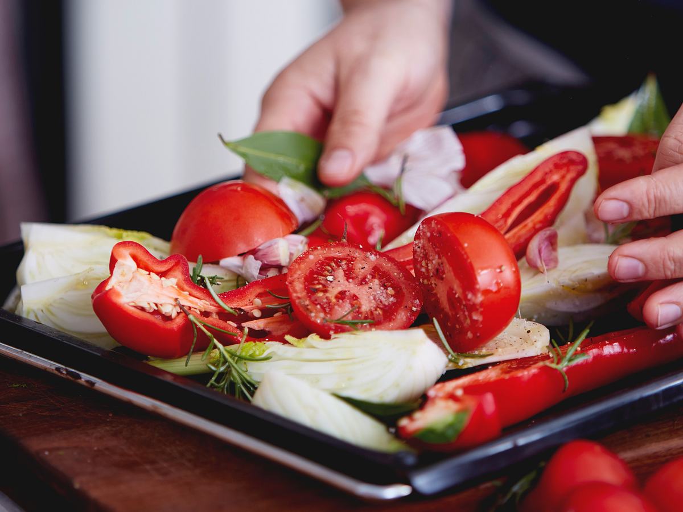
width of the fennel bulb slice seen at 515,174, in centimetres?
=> 5.7 centimetres
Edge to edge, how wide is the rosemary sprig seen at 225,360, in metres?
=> 0.027 metres
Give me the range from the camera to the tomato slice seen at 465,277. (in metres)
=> 0.484 metres
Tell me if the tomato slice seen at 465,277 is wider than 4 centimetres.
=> yes
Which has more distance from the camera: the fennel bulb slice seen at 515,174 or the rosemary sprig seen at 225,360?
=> the fennel bulb slice
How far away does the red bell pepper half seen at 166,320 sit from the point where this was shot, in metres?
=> 0.499 metres
